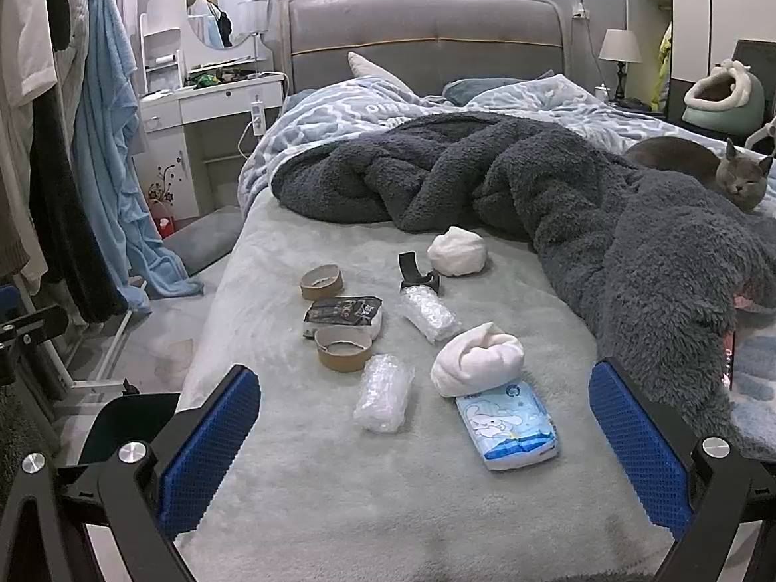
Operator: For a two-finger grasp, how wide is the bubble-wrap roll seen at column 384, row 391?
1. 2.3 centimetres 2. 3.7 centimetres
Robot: 2
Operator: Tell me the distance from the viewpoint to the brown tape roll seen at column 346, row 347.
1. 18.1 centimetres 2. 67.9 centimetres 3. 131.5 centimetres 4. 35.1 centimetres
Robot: 4
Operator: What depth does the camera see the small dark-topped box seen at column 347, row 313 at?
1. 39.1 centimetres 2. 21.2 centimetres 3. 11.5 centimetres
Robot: 1
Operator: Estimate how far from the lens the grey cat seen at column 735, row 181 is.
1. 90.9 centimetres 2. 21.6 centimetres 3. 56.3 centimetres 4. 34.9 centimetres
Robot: 3
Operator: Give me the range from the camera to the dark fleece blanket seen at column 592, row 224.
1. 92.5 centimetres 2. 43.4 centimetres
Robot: 2
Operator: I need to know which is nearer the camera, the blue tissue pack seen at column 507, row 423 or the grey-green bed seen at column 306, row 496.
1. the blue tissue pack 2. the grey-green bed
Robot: 2
